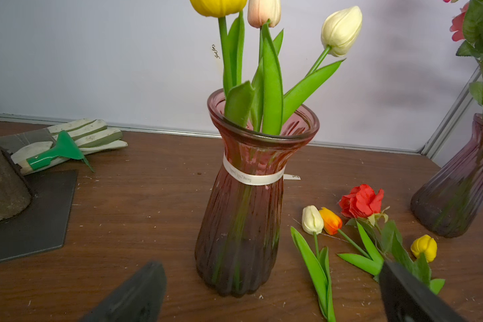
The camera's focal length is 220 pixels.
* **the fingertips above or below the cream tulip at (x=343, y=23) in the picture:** Below
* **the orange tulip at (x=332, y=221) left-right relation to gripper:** Right
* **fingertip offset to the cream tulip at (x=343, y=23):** Right: 2.7 inches, then up: 3.2 inches, then forward: 6.6 inches
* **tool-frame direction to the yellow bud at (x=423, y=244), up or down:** Down
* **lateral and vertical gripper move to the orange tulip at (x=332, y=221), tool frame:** Right: 4.2 inches, then down: 7.8 inches
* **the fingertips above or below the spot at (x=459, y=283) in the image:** Above
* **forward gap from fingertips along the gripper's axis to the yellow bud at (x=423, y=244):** 7.8 inches
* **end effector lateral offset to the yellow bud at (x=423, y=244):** Right: 10.2 inches
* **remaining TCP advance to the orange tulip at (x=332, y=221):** 8.5 inches
